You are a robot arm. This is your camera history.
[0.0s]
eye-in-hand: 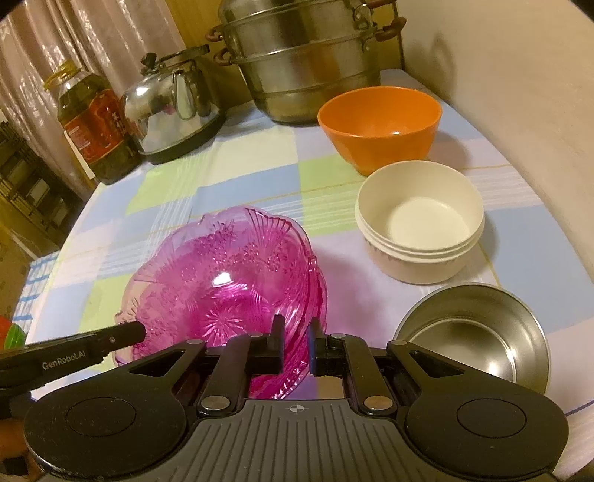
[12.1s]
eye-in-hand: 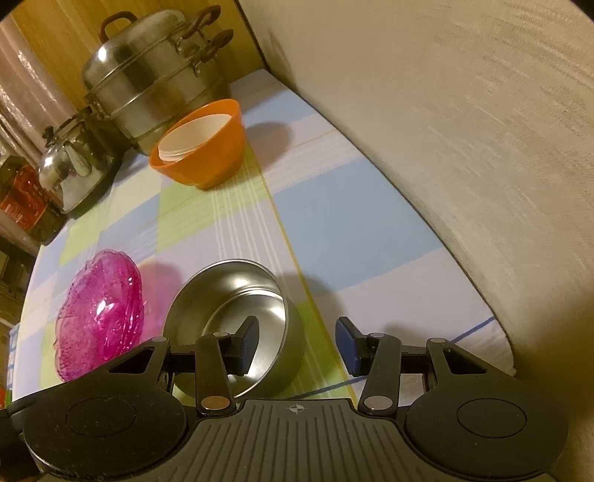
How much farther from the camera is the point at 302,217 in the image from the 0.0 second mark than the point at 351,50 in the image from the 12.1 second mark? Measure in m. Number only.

0.109

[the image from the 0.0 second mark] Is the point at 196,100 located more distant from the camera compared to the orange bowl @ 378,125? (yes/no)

Yes.

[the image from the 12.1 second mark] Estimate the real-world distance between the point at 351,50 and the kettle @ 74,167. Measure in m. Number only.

0.601

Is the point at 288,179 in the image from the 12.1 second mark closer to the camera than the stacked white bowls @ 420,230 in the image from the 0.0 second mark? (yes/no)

No.

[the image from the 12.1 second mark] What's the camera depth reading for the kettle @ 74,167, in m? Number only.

0.458

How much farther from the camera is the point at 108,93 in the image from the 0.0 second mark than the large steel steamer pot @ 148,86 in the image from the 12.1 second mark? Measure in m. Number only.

0.091

